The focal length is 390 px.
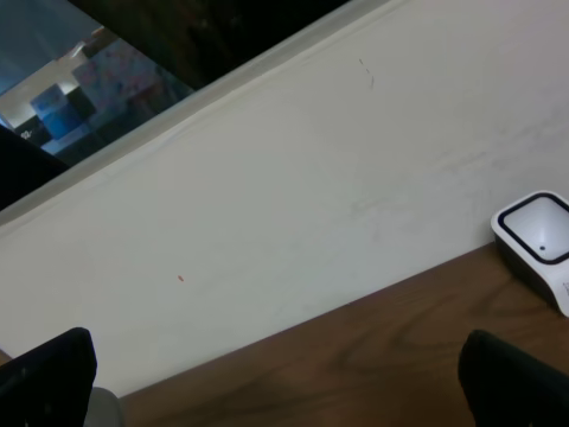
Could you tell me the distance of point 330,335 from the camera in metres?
0.566

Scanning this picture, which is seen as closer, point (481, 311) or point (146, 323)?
point (481, 311)

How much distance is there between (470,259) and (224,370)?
1.343 ft

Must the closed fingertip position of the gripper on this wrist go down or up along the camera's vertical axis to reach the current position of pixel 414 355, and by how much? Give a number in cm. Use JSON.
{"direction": "down", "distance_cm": 14.1}

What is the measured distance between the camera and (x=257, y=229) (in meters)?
0.534

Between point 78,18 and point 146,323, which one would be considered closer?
point 78,18

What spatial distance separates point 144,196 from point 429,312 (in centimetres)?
41.0

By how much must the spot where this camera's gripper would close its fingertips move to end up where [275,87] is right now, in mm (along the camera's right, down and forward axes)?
(-7, -180, 352)

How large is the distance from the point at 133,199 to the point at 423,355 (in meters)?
0.418

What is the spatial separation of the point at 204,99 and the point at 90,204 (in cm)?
21.0

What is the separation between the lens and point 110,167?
48.6 cm

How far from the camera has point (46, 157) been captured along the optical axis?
0.519 m

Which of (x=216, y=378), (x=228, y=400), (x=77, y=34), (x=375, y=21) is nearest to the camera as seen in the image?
(x=375, y=21)

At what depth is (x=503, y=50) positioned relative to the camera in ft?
1.433

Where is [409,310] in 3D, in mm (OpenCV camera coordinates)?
(172, 133, 534)

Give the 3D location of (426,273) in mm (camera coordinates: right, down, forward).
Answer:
(208, 88, 571)

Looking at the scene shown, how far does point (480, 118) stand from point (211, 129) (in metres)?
0.328

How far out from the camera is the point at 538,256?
42.2 centimetres

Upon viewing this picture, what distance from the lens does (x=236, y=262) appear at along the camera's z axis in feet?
1.832

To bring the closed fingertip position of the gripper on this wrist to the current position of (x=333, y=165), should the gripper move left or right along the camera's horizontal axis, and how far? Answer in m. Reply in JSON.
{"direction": "right", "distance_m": 0.066}

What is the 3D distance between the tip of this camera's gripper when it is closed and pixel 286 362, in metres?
0.504

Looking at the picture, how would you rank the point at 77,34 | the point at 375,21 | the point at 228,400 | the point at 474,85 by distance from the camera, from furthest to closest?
1. the point at 228,400
2. the point at 77,34
3. the point at 474,85
4. the point at 375,21

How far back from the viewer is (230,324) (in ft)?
2.012

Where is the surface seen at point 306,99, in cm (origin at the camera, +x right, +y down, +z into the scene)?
(2.6, -13.5, 45.4)

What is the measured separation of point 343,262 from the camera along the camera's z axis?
1.856 ft

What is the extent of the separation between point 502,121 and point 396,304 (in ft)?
0.904
